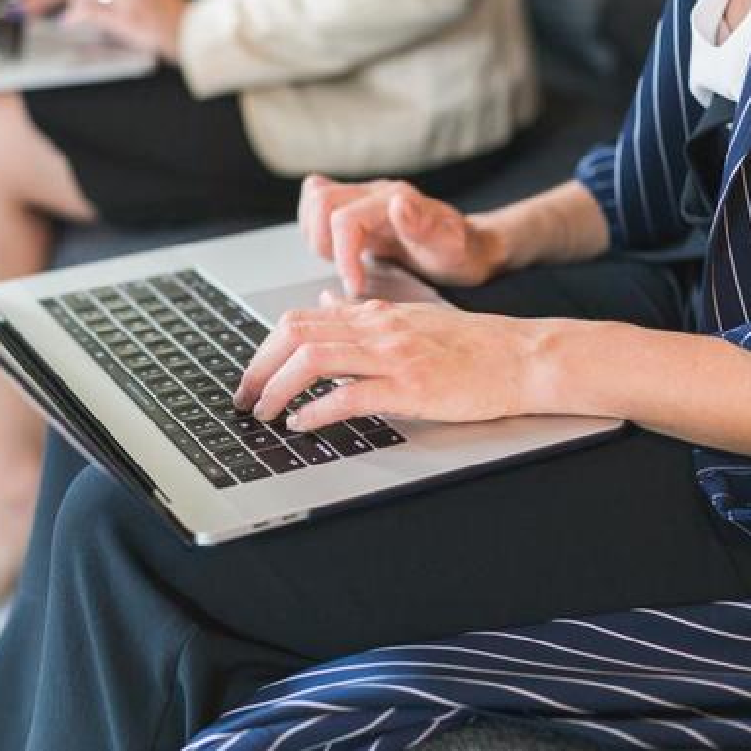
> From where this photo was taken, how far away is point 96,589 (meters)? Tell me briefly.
From the lens, point 96,589 is about 1.27 m away.
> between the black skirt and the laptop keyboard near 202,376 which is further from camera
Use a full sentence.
Seen from the camera, of the black skirt and the laptop keyboard near 202,376 the further one is the black skirt.
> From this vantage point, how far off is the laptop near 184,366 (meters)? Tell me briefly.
The depth at the laptop near 184,366 is 1.39 m.
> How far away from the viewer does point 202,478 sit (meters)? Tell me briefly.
The photo places point 202,478 at a depth of 1.27 m.
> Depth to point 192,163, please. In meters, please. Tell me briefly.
The z-distance from the camera to point 192,163 is 1.94 m.
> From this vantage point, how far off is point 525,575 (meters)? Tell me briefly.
In camera coordinates, point 525,575 has a depth of 1.29 m.
